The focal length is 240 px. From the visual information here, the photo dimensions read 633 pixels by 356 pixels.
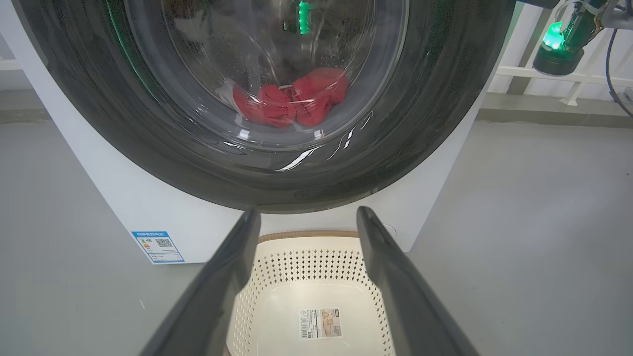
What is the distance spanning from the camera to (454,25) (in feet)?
0.799

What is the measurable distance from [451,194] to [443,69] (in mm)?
671

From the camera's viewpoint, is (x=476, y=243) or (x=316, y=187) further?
(x=476, y=243)

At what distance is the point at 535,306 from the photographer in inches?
21.33

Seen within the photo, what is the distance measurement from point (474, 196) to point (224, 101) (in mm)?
841

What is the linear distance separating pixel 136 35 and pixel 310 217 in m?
0.376

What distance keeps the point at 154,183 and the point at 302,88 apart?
0.975 ft

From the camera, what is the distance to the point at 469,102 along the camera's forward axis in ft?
0.959

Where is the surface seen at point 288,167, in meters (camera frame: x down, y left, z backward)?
(-0.038, 0.044, -0.369)

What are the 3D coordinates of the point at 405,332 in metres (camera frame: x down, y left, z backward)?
(0.035, -0.022, -0.060)

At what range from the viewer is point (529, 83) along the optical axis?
148.4cm

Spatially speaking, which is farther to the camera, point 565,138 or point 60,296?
point 565,138

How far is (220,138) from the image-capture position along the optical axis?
36.5 cm

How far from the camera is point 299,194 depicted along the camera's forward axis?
0.385m

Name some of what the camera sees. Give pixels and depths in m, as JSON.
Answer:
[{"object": "clothes", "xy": [292, 101], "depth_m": 0.416}, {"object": "washing machine door", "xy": [435, 124], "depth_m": 0.311}]

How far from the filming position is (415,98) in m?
0.294

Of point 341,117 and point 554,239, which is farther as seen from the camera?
point 554,239

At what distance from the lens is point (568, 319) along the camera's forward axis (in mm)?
519
